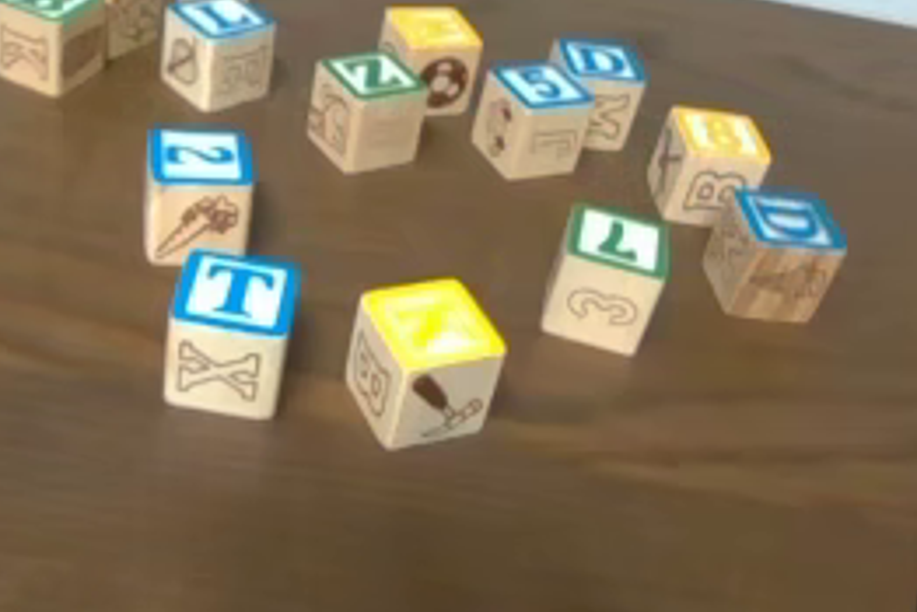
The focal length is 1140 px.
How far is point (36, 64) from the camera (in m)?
0.402
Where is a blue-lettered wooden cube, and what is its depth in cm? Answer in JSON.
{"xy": [229, 302], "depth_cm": 28.5}
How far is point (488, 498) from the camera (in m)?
0.289
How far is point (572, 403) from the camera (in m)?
0.320
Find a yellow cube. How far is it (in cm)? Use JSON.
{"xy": [425, 365], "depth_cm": 28.0}
